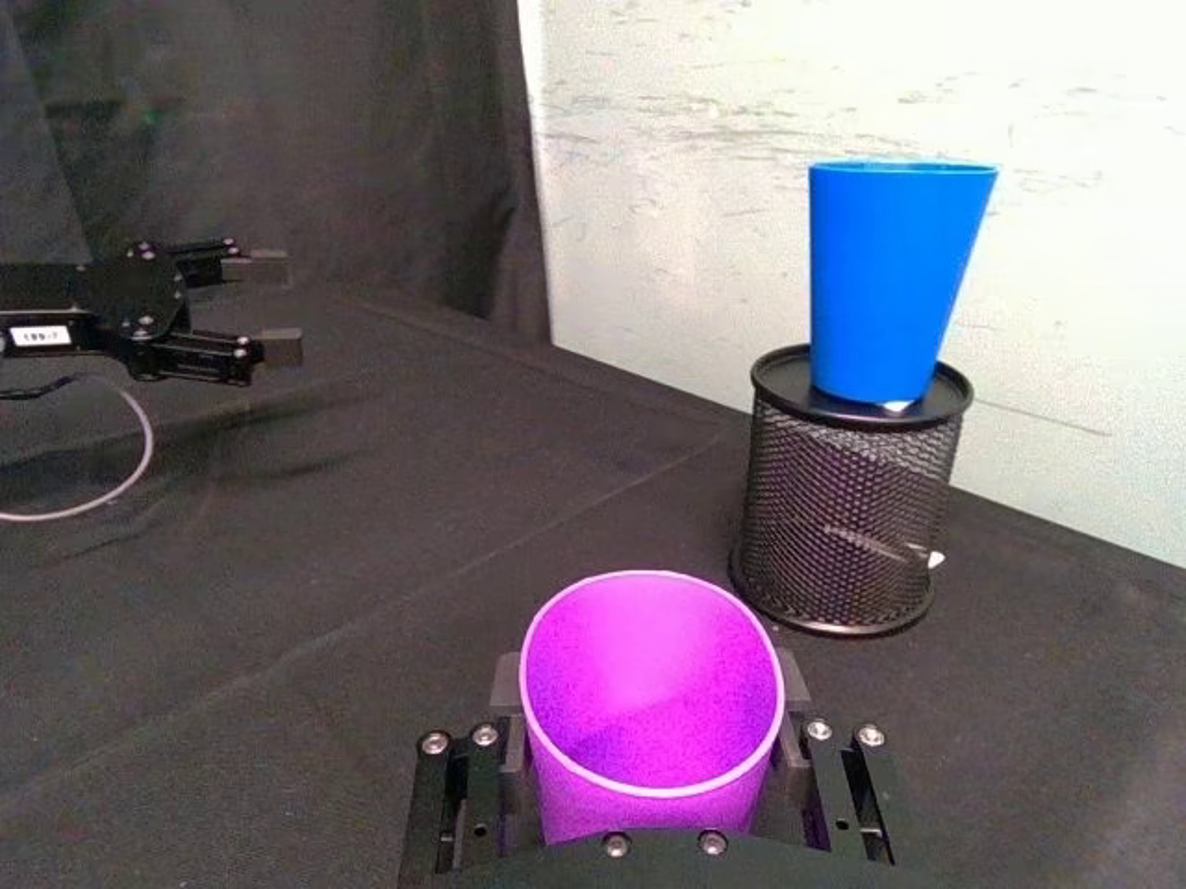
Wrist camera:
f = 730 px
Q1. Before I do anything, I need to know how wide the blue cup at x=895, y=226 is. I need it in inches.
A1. 2.0 inches

